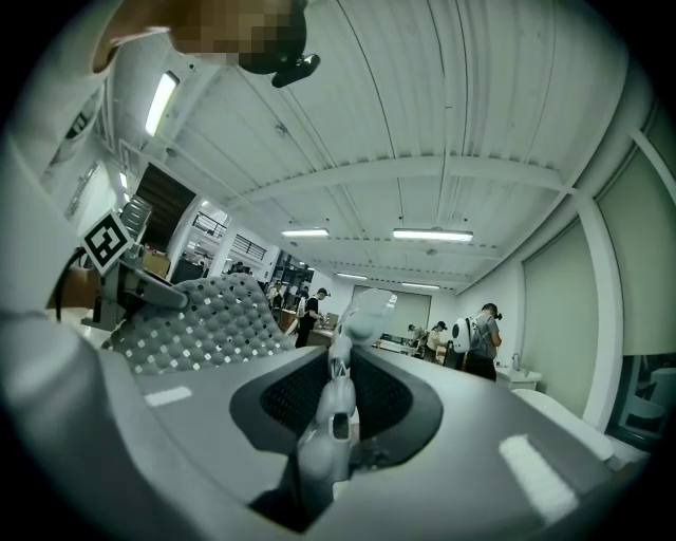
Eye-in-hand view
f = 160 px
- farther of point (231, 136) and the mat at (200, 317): point (231, 136)
